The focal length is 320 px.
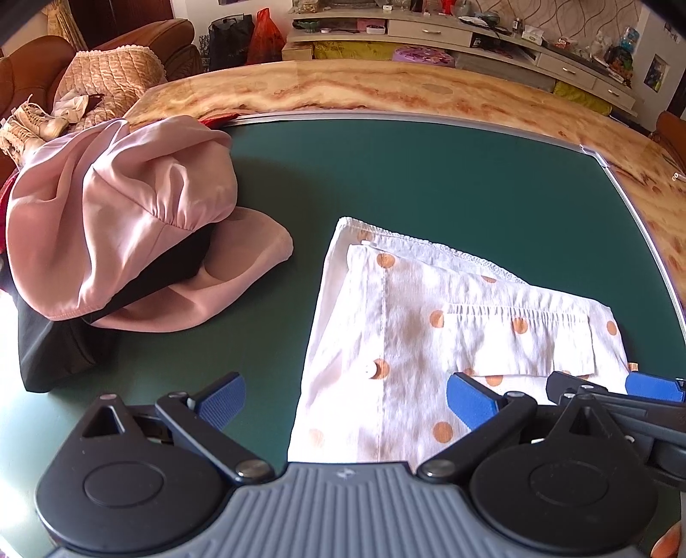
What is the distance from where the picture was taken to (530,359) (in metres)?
0.195

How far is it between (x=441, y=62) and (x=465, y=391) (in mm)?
1339

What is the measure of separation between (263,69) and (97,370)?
1.950ft

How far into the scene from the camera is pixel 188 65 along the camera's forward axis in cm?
100.2

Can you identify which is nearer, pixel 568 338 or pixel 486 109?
pixel 568 338

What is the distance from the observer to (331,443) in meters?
0.168

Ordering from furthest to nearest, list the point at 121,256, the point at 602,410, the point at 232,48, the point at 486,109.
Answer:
the point at 232,48 → the point at 486,109 → the point at 121,256 → the point at 602,410

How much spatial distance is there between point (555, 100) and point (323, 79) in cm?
51.6

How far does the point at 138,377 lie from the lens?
20.5 centimetres

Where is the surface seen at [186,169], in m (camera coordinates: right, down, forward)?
(-0.127, -0.101, 0.215)

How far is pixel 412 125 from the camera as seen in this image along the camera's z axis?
36.0cm

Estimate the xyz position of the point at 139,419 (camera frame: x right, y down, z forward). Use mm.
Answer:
(-65, 38, 79)

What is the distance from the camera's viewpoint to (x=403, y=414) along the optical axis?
0.173 metres

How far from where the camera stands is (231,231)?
259mm

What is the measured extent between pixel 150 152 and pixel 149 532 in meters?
0.276

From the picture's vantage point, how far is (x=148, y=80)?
764mm

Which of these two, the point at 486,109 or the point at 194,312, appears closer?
the point at 194,312

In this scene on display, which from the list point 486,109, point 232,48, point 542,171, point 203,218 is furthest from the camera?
point 232,48

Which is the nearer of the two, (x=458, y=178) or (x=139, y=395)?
(x=139, y=395)

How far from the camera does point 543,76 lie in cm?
133.5

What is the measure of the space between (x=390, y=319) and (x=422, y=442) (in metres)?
0.080

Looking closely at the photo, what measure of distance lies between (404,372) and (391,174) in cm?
20.9

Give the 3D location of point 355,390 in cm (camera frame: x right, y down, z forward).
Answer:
(0.5, 5.5, 18.2)
